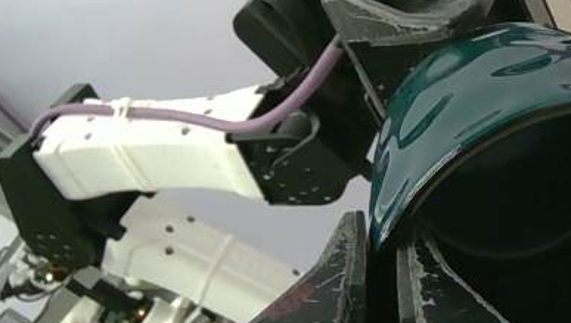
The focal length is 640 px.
Prompt: In this picture, how far from the camera is the spot at pixel column 192, row 164 in metres?
Response: About 0.439 m.

Prompt: I'm trying to tell which is farther from the camera, the spot at pixel column 136, row 158 or the spot at pixel column 405, row 15.
Response: The spot at pixel column 136, row 158.

Prompt: Which one is farther, camera-wise: the spot at pixel column 493, row 279 or the spot at pixel column 177, row 129?
Response: The spot at pixel column 177, row 129.

Prompt: I'd like to know the distance between the spot at pixel column 493, row 279 and the spot at pixel column 136, row 158. Give it in metres.
Response: About 0.331 m.

Prompt: What's the z-distance of the spot at pixel column 562, row 204 from the camera in metres?
Response: About 0.171 m.

